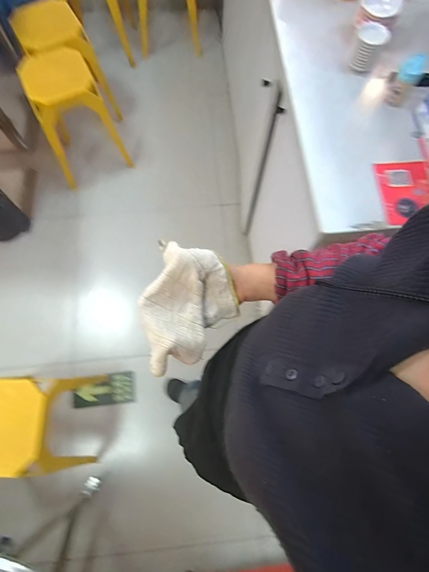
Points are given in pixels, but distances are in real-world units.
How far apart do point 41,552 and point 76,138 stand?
1805mm

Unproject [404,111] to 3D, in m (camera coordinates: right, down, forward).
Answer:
(0.453, -0.409, 0.772)

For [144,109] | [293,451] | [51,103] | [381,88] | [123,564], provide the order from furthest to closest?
[144,109] > [51,103] > [123,564] > [381,88] > [293,451]

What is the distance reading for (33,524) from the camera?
3.792ft

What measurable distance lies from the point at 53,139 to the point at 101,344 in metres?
1.010

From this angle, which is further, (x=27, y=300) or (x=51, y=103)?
(x=27, y=300)

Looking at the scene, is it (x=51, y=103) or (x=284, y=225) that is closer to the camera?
(x=284, y=225)

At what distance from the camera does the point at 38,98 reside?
4.491 feet

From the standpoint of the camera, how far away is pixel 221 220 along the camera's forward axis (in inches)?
66.67

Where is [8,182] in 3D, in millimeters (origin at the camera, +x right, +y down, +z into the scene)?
(-1389, -678, 2059)

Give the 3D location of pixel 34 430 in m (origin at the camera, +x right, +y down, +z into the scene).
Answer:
(-0.580, 0.468, 0.905)

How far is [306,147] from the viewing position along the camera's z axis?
885 millimetres

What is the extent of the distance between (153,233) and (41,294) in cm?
68.5

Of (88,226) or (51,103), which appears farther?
(88,226)

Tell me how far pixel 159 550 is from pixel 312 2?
2017mm

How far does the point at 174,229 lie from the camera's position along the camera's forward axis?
5.724 ft

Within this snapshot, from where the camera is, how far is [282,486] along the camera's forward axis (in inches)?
7.11

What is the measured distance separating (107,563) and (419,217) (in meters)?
1.595

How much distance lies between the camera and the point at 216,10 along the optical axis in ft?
7.074

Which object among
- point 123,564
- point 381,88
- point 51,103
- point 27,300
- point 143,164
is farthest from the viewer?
point 143,164

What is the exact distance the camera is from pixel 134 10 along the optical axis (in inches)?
79.47

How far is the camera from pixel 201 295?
1.497 ft

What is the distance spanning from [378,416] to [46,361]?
162.6 cm
